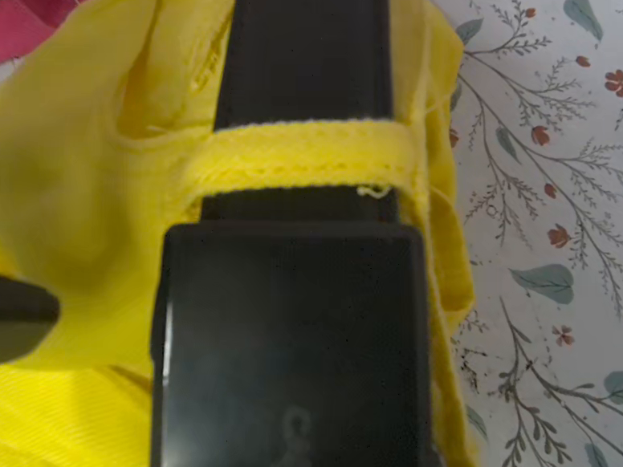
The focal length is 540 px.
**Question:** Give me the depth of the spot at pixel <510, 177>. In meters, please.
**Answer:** Maybe 0.311 m.

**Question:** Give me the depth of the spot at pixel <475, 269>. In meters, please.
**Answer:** Maybe 0.297 m.

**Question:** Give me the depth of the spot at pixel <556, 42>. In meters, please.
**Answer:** Maybe 0.333 m.

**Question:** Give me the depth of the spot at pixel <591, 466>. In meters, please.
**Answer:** Maybe 0.278 m.

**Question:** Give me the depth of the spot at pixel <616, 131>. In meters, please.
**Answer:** Maybe 0.321 m.

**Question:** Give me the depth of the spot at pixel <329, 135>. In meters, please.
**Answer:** Maybe 0.087 m.

